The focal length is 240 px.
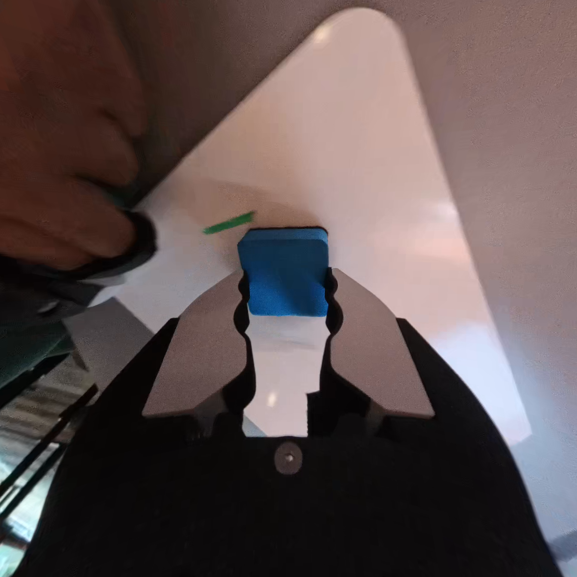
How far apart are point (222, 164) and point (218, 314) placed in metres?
0.09

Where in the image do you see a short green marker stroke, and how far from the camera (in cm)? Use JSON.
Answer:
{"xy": [229, 223], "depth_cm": 14.7}

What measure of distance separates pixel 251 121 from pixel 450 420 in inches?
5.54

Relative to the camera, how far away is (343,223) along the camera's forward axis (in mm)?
136

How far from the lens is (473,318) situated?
0.15 meters

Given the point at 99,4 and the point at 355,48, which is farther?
the point at 355,48

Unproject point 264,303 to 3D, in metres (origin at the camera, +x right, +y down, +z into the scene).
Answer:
(-0.014, 0.009, 0.142)

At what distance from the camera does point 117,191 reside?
147 mm

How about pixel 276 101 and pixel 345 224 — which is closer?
pixel 276 101

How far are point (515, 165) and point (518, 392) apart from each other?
0.16m

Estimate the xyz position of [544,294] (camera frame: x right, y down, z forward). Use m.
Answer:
(0.145, 0.003, 0.137)

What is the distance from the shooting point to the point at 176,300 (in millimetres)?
188

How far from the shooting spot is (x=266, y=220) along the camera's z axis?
143 millimetres

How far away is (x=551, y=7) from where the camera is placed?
3.33 inches

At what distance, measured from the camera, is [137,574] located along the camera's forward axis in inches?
1.44

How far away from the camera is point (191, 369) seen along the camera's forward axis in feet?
0.24

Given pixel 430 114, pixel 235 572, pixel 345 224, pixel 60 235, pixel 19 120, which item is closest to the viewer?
pixel 235 572

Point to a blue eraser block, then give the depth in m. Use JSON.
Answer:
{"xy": [282, 268], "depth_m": 0.133}

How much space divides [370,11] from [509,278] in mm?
143
